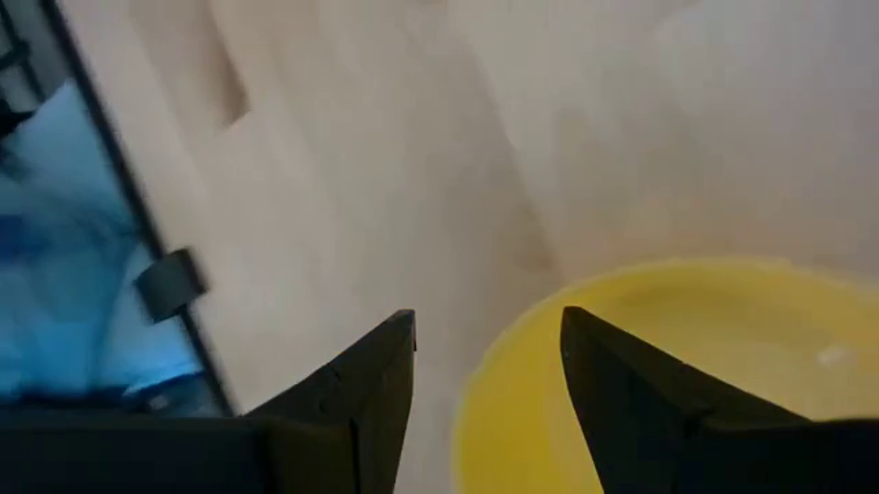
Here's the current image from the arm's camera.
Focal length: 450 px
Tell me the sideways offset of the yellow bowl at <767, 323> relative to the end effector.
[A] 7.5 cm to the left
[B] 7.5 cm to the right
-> [B] 7.5 cm to the right
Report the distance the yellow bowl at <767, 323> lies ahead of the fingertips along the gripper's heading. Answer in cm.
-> 0.6 cm
